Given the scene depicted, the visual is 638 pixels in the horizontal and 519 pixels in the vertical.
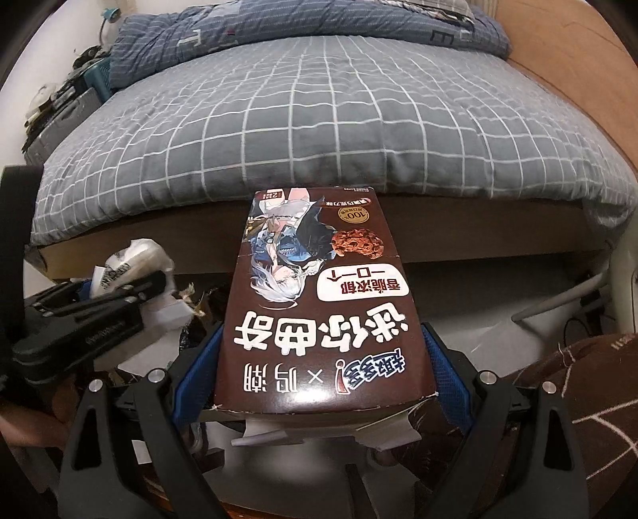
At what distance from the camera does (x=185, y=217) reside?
0.303 meters

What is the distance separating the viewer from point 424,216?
325 mm

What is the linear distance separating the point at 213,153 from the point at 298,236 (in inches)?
6.67

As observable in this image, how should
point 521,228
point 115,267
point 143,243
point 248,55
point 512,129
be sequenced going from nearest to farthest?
point 115,267
point 143,243
point 512,129
point 521,228
point 248,55

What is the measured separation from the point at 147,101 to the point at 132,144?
284mm

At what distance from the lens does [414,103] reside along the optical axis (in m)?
0.237

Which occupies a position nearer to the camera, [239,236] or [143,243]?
[143,243]

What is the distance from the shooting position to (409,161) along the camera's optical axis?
23.2 cm

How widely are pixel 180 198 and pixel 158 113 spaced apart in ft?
0.754

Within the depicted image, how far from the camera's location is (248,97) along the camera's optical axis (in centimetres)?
25.4

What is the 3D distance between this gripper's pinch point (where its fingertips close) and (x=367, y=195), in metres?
0.096

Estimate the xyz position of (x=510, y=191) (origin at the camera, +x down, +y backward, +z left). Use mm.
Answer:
(-89, -241, -238)

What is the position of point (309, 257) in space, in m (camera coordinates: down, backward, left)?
(-0.001, -0.128, 0.008)

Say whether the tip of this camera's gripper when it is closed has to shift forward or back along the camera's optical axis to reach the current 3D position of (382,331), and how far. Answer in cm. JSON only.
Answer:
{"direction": "back", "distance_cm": 3.1}

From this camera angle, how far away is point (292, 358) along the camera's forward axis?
91 mm

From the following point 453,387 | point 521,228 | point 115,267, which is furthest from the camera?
point 521,228

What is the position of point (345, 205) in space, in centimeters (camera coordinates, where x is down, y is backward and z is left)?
(-3.6, -15.9, -1.4)

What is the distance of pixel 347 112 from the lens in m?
0.233

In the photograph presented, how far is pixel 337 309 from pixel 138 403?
0.286 feet

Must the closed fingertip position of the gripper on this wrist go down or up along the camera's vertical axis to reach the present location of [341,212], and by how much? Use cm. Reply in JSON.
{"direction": "up", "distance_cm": 6.7}

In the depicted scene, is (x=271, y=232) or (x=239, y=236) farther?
(x=239, y=236)

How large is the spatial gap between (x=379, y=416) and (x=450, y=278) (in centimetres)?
69.9

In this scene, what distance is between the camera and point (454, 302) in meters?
0.643

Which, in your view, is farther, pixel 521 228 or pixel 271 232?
pixel 521 228

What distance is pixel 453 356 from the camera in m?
0.079

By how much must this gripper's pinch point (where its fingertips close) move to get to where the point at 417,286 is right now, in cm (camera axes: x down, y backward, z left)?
(3.9, -55.0, -27.0)

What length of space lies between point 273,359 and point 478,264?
808mm
